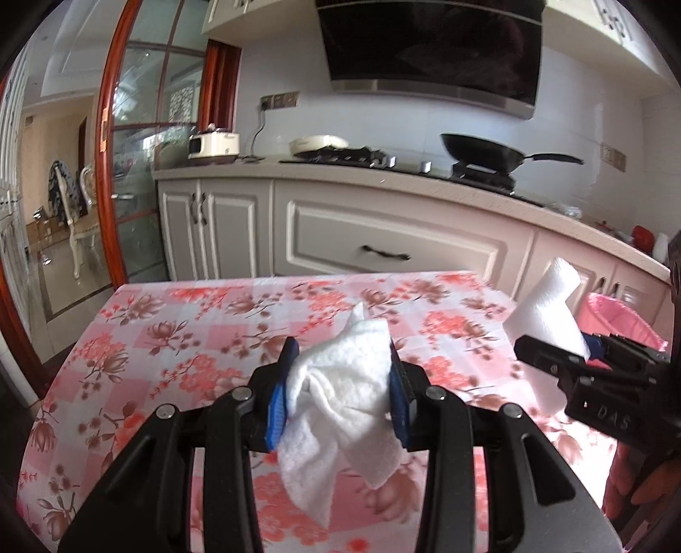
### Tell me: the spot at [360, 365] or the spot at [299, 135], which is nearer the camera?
the spot at [360, 365]

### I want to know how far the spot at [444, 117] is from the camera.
91.3 cm

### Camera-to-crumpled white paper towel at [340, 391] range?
9.3 cm

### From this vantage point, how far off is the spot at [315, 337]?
33.7 cm

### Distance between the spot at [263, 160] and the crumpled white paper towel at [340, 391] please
136.3 cm

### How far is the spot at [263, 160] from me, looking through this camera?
121.9 cm

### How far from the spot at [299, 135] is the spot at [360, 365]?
138.3 cm

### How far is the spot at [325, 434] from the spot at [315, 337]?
24.7 cm

